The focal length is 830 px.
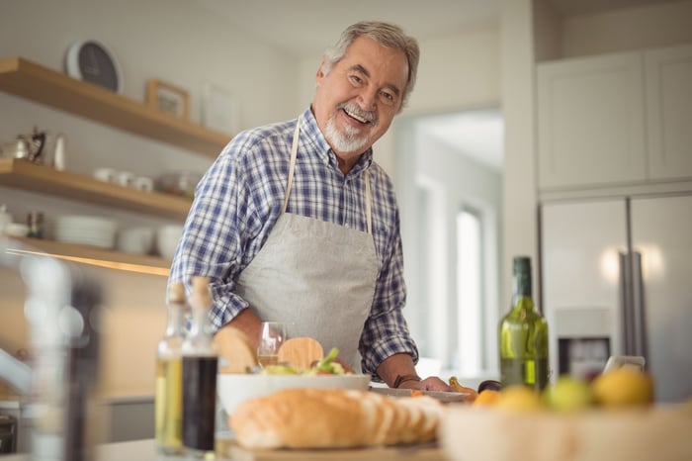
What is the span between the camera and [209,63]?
186 inches

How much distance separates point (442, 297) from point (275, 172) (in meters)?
5.04

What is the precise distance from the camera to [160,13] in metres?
4.39

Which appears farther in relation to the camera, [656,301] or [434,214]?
[434,214]

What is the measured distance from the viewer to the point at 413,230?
5.32 m

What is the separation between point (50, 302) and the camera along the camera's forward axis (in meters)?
0.77

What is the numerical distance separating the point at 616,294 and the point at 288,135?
2.60 meters

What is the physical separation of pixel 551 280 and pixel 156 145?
7.01 ft

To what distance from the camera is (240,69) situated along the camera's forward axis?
16.4 feet

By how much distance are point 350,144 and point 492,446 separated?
137cm

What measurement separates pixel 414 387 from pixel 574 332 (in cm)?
264

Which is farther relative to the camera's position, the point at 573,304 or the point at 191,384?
the point at 573,304

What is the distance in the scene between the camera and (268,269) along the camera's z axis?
184 centimetres

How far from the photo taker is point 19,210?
135 inches

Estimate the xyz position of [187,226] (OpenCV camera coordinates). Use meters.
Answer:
(-0.34, -0.01, 1.77)

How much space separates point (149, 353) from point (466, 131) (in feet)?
12.2

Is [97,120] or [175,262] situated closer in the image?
[175,262]

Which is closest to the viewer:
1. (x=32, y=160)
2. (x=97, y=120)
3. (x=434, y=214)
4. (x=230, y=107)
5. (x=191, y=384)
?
(x=191, y=384)

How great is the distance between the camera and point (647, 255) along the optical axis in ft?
13.2

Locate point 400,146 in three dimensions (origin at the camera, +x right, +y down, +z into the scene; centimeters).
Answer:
(35, -54, 532)

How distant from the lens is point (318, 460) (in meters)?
0.88

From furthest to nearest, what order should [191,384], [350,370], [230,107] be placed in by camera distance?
[230,107], [350,370], [191,384]

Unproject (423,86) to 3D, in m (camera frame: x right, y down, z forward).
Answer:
(0.48, -0.89, 5.13)
